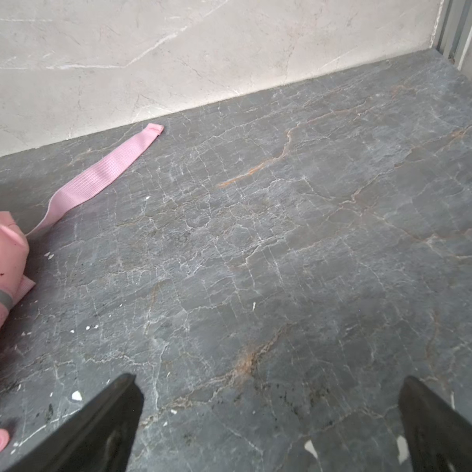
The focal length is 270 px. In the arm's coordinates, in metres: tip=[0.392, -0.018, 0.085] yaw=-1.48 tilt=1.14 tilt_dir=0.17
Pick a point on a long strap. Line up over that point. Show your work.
Long strap: at (99, 171)
Going straight down, the gripper lands at: (291, 415)
Error right in the image ≈ -0.213 m
Error up in the image ≈ 0.233 m
Image right, in the arm's axes = (cos(yaw), sin(yaw)) = (cos(-1.48), sin(-1.48)) = (0.091, -0.996)
Image up, in the arm's axes = (-sin(yaw), cos(yaw)) = (0.996, 0.091)
Move = error right × image right + error up × image up = -0.213 × (0.091, -0.996) + 0.233 × (0.996, 0.091) = (0.213, 0.233) m
New position = tip + move = (0.392, -0.018) + (0.213, 0.233) = (0.605, 0.215) m
Distance to move = √(0.213² + 0.233²) = 0.316 m
Lined up already (within 0.02 m)? 0.316 ≥ 0.02, so no
